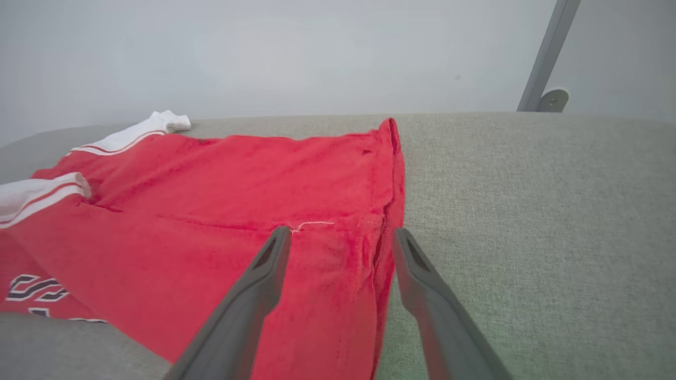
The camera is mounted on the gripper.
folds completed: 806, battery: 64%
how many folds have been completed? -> 806 folds have been completed.
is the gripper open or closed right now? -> it's open, with a clear gap between the two fingers.
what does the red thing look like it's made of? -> it looks like it's made of soft fabric.
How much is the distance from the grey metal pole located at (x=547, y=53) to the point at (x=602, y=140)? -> Approximately 9.3 inches
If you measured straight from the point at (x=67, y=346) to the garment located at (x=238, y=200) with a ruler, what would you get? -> Approximately 6.0 inches
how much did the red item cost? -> i can't tell the price from a photo.
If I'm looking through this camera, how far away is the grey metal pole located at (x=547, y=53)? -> Approximately 14.9 inches
